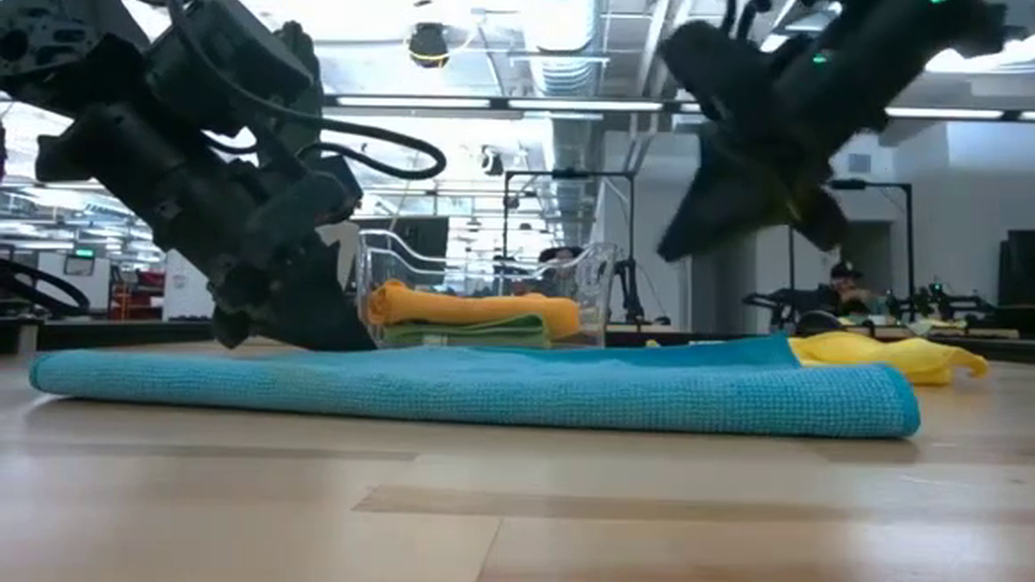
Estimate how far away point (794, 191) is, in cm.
37.6
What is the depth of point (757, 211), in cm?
34.4
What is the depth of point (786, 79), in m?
0.325
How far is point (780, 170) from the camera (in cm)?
36.2
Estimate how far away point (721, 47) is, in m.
0.274
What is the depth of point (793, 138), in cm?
31.4
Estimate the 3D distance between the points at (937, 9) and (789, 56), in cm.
7.4
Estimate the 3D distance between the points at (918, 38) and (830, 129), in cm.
6.1
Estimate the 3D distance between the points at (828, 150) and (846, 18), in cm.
7.1
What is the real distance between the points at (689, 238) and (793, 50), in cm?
12.4
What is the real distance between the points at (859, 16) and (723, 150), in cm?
10.0
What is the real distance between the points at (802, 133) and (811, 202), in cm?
7.2
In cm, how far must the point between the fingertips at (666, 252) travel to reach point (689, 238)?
2.2
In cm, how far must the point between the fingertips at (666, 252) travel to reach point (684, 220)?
2.5
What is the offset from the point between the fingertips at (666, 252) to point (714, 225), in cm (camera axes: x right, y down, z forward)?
2.4, -1.5, -2.3
